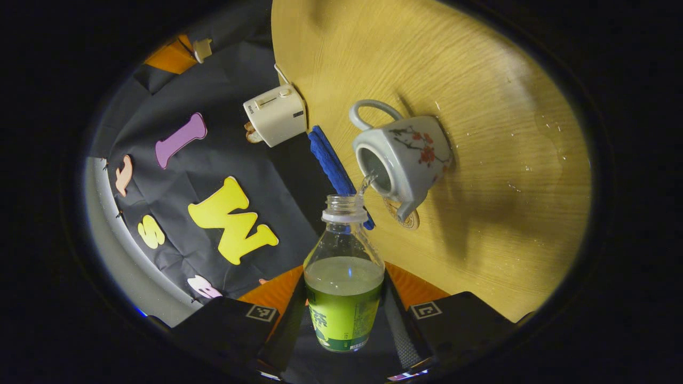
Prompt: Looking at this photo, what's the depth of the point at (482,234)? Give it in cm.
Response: 11.8 centimeters

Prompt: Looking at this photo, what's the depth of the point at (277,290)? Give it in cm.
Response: 8.9 centimeters

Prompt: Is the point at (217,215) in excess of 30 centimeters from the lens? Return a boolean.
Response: True

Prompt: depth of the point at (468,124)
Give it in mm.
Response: 83 millimeters

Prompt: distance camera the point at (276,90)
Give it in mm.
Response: 332 millimeters

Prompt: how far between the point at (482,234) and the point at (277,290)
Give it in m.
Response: 0.181 meters

